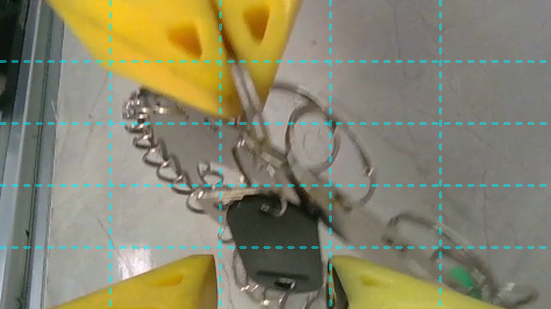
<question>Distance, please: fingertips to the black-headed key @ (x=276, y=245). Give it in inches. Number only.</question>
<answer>0.5</answer>
